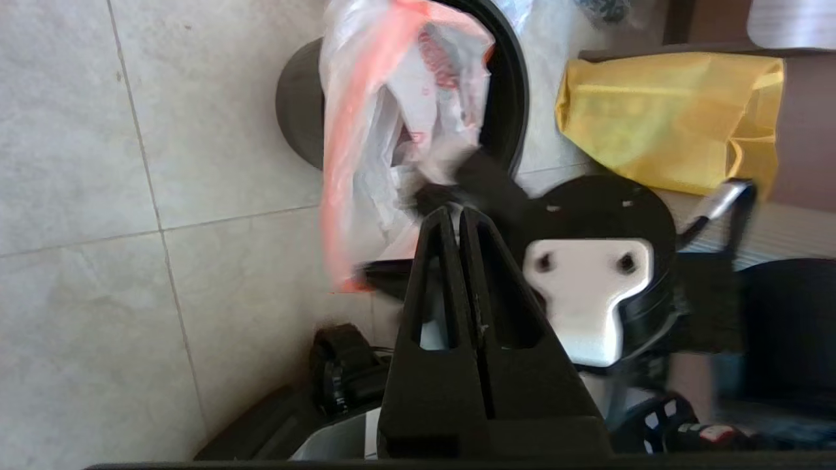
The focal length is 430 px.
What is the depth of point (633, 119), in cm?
81.7
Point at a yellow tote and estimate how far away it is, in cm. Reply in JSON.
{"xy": [665, 117], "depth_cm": 77.5}
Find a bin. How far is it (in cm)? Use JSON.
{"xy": [509, 96], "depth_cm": 48.8}
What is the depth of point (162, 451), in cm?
65.3
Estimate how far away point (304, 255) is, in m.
0.691
